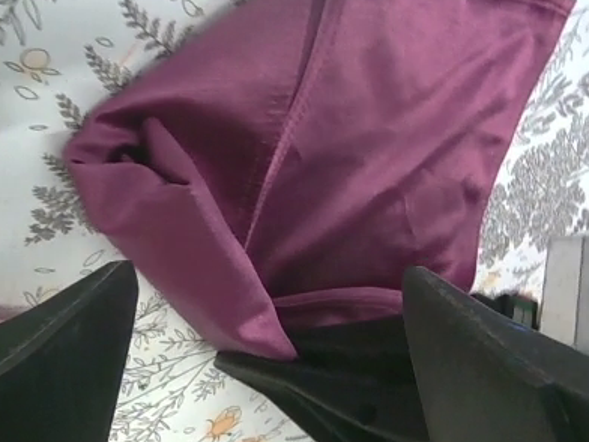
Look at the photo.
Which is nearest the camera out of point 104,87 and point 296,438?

Point 104,87.

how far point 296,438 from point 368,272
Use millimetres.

122 mm.

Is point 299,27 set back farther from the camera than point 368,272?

No.

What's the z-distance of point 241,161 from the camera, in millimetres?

235 mm.

